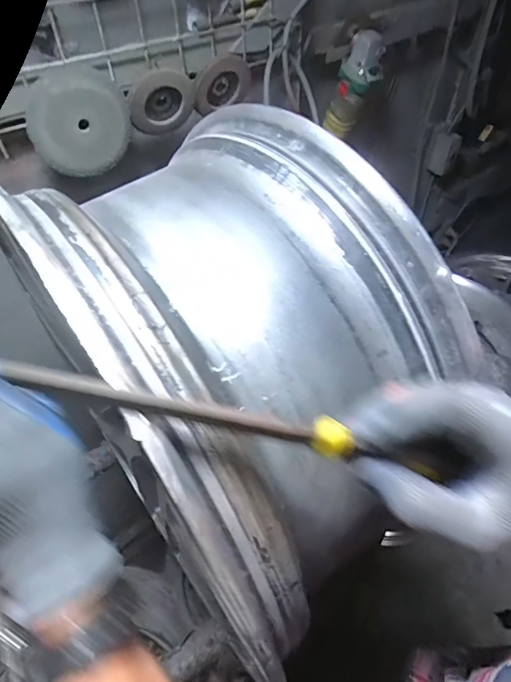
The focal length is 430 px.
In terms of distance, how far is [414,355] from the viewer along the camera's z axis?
31.4 cm

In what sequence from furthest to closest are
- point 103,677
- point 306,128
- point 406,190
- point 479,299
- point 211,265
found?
point 406,190 → point 479,299 → point 306,128 → point 211,265 → point 103,677

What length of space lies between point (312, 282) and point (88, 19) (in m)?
0.444

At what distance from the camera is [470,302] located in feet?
3.291

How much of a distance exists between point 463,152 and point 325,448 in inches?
47.74

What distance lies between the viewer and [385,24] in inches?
30.86

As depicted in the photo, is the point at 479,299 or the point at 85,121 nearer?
the point at 85,121

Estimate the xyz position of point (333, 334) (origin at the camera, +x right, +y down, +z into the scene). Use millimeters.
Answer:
(55, -5, 305)

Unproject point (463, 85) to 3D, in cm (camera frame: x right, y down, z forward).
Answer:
(49.5, -60.8, 103.7)

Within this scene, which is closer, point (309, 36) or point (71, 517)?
point (71, 517)

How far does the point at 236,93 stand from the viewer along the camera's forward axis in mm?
635

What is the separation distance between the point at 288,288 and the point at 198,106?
45.4 centimetres

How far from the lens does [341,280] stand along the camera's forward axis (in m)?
0.312

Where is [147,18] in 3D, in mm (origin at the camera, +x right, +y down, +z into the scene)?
(-133, -396, 534)

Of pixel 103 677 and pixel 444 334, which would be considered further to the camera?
pixel 444 334

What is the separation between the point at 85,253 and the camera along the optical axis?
0.267 meters

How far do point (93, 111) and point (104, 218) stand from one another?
296 mm

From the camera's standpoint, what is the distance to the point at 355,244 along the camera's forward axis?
1.022ft

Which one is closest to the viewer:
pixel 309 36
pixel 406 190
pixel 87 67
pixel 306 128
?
pixel 306 128

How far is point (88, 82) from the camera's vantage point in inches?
20.42

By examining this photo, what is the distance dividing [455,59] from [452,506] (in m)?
1.164

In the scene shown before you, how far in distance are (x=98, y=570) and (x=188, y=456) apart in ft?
0.221

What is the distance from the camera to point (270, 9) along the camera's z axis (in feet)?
2.022
